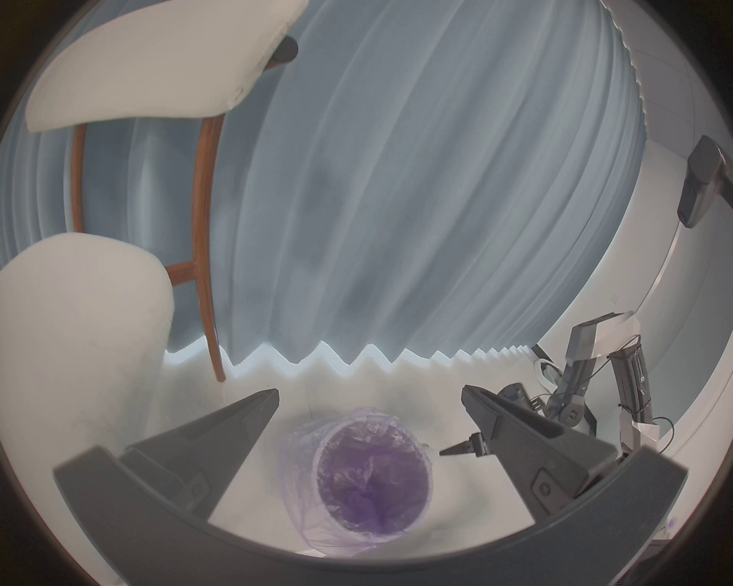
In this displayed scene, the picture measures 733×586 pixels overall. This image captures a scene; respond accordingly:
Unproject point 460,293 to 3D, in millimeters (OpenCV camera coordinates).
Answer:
(344, -2, 687)

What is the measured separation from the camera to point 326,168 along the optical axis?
0.340m

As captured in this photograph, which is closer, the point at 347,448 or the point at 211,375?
the point at 347,448

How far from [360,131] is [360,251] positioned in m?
0.268

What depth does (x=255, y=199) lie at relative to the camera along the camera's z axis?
29.9cm

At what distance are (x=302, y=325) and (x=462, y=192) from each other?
53.2cm

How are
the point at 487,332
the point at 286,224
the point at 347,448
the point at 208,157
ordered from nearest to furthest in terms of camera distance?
the point at 208,157
the point at 347,448
the point at 286,224
the point at 487,332

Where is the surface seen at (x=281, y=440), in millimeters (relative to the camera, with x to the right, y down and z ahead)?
(-224, 385, 422)

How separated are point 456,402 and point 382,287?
65.4 cm

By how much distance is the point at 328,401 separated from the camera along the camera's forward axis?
0.583 metres

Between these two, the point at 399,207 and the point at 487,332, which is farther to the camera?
the point at 487,332

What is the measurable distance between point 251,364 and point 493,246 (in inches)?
34.65

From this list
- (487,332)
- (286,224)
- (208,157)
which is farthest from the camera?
(487,332)

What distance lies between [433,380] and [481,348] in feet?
1.544

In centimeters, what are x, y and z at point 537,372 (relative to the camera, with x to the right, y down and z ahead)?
(143.4, 66.2, 127.8)

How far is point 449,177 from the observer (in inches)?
15.94

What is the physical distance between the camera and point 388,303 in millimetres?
610

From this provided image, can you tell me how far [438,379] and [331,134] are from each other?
3.256ft

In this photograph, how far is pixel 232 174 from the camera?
0.854 ft

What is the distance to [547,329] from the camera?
147.3cm

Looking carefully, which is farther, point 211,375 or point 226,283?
point 211,375

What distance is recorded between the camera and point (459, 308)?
75.3cm

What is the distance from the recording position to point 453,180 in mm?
405
